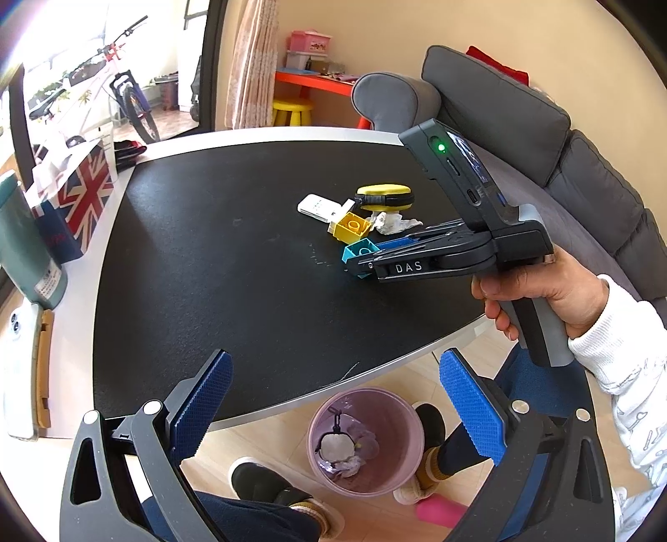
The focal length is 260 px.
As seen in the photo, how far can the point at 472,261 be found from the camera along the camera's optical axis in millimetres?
133

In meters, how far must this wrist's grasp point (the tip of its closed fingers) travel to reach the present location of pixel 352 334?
0.094

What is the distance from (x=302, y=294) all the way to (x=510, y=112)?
1.265m

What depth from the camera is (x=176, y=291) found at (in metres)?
0.208

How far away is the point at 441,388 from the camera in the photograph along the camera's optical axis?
0.673m

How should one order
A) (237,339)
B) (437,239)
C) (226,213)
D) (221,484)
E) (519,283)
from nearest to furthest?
(519,283)
(437,239)
(237,339)
(226,213)
(221,484)

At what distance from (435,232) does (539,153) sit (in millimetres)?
1215

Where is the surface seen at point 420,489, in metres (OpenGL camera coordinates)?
(0.188, -0.467, -0.420)

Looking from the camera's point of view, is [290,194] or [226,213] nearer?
[226,213]

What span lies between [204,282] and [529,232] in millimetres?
260

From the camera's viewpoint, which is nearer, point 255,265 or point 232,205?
point 255,265

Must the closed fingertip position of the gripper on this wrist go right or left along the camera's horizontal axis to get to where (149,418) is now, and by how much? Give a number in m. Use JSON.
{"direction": "left", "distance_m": 0.060}

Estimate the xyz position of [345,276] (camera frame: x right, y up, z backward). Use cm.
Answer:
(0.9, 0.7, -26.3)

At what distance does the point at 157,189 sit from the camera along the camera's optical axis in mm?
292

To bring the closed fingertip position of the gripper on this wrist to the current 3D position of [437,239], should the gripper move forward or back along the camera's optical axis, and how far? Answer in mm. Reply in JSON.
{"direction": "forward", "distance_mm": 38}

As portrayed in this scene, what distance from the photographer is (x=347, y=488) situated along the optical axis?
429mm

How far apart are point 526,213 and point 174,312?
27.8cm

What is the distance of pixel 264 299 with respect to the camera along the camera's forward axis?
0.742 feet

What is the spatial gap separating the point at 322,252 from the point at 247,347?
0.131m

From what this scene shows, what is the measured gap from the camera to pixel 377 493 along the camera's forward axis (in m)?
0.312

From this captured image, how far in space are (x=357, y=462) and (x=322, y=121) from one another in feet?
6.202

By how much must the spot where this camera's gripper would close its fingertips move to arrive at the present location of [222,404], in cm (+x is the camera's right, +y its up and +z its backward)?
(-8.5, -5.5, -3.2)

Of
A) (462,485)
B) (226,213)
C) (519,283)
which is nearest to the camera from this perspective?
(519,283)

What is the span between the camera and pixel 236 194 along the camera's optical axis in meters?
0.311

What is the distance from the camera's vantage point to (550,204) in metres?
0.761

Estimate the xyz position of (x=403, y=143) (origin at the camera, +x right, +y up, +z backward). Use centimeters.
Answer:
(4.3, 9.0, -14.3)

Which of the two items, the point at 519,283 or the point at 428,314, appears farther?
the point at 428,314
